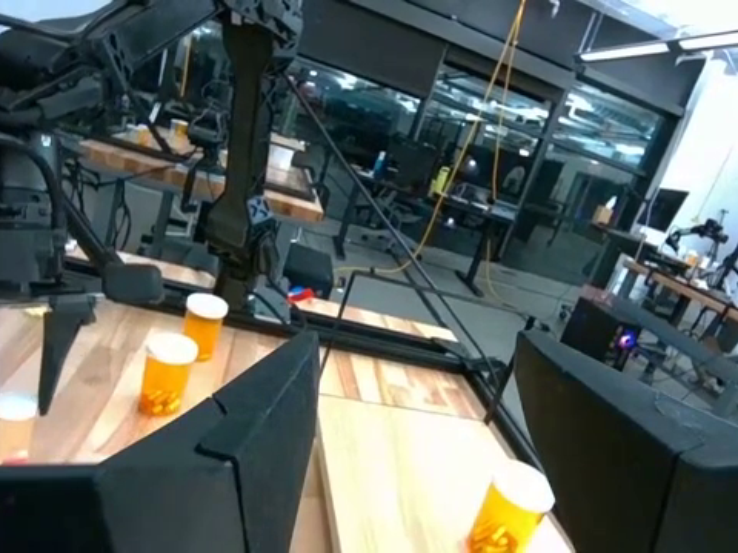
Kindly provide the distance between the point at [617, 527] and the point at [312, 337]. Use centimetres.
Answer: Approx. 6.2 centimetres
Does the point at [286, 495] or the point at [312, 337] sit farther from the camera?
Answer: The point at [312, 337]
Given the point at [557, 440] and the point at [658, 166], return the one closer to the camera.
Answer: The point at [557, 440]
Is the point at [617, 527] or is the point at [491, 102] the farther one from the camera?
Answer: The point at [491, 102]
How far does the point at [69, 241] lie from the point of view of this shot (centimetres)?
Answer: Approx. 74.8 centimetres
